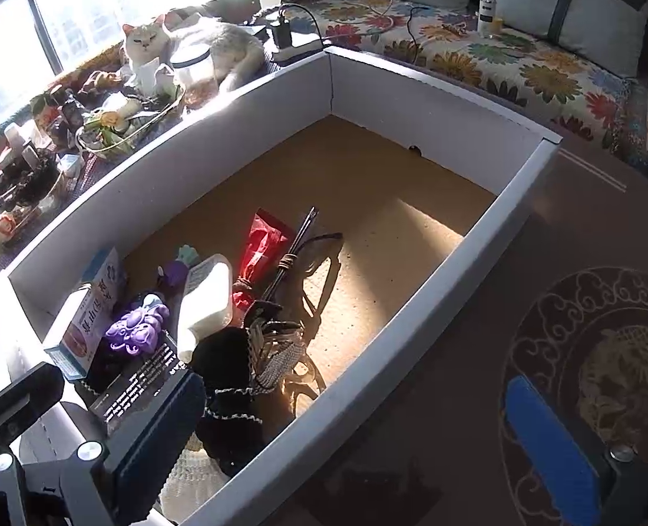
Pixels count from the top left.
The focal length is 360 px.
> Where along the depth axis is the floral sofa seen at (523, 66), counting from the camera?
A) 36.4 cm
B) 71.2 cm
B)
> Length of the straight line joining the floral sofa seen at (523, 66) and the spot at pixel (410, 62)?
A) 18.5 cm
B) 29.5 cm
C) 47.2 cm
B)
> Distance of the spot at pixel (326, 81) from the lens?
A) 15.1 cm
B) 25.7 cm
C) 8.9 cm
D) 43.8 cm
D)
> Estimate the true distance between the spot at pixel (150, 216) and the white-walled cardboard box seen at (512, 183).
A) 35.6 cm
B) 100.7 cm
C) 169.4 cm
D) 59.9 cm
A)
